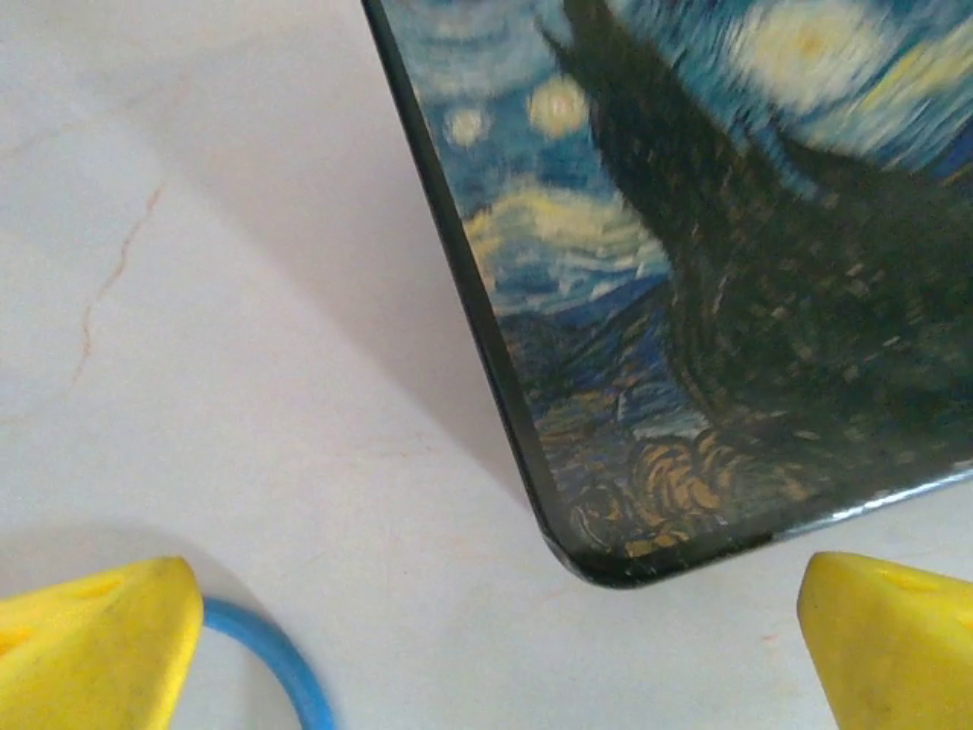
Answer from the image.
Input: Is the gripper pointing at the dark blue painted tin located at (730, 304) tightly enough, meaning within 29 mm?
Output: no
